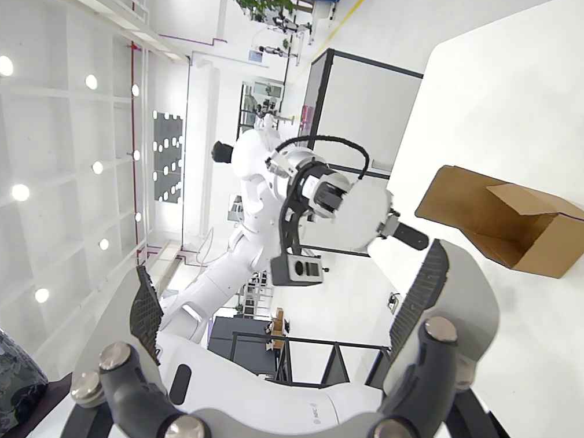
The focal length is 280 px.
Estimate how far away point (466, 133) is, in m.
0.536
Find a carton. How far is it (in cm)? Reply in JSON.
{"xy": [515, 228], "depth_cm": 38.6}
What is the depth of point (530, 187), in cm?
38.9
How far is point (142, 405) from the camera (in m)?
0.065
